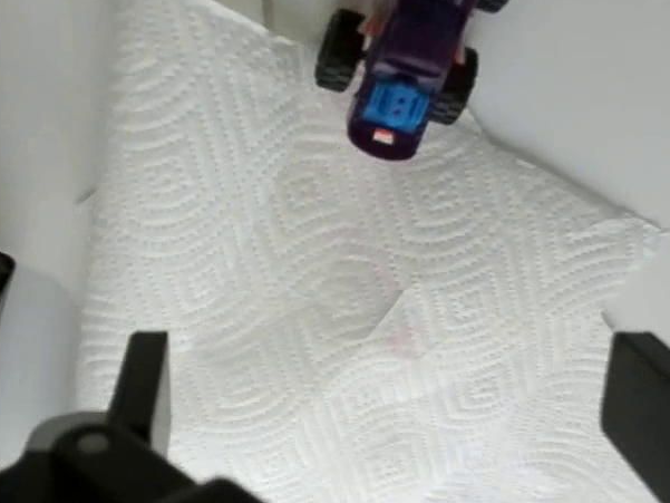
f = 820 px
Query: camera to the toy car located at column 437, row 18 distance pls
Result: 25.9 cm
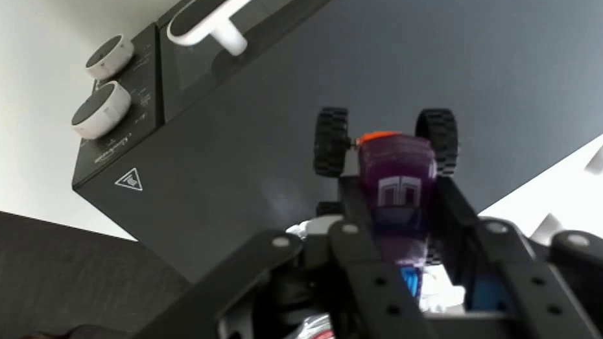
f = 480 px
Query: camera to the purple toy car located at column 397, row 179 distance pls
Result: 16.1 cm
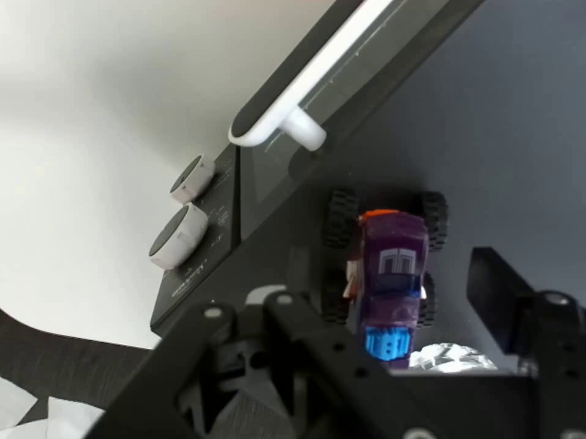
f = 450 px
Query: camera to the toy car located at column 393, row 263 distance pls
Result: 17.8 cm
